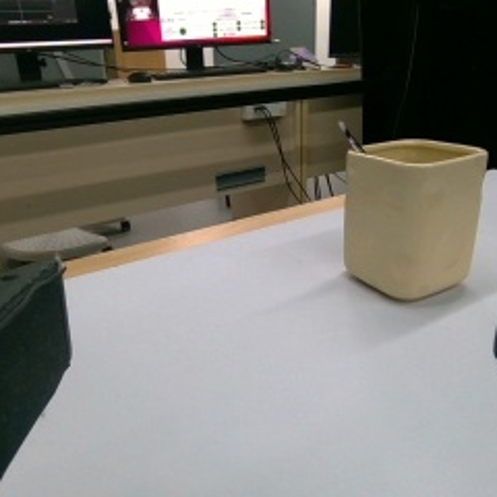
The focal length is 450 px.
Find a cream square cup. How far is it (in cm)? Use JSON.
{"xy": [413, 201], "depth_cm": 31.1}
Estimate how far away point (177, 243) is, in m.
0.55
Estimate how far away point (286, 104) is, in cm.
164.6
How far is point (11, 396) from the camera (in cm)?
7.2
